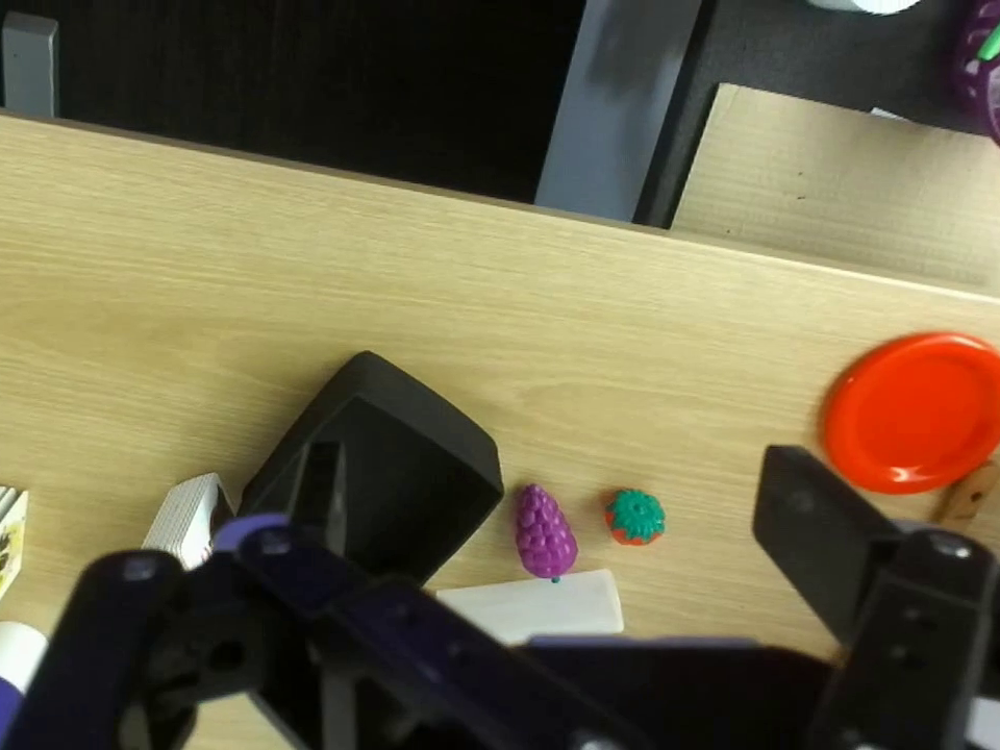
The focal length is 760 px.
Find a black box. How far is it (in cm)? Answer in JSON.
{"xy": [429, 401], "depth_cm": 55.8}
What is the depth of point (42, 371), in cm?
56.8
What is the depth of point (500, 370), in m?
0.57
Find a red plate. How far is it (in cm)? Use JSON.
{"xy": [921, 414], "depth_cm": 58.5}
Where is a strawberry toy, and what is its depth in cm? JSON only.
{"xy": [633, 518], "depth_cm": 58.2}
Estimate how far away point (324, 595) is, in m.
0.10
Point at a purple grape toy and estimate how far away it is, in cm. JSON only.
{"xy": [546, 533], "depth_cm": 59.2}
